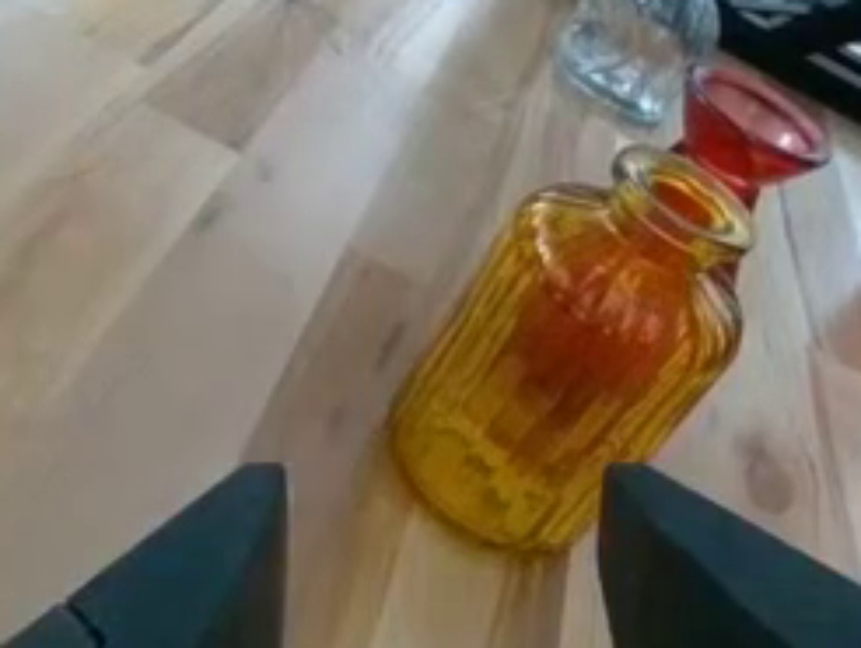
**Question:** Does the amber vase at (579,355) have a width smaller than 4 centimetres? True or false?
**Answer:** false

**Question:** If the camera stays put, does the amber vase at (579,355) need to go right or left to end up horizontally centred?
**Answer:** left

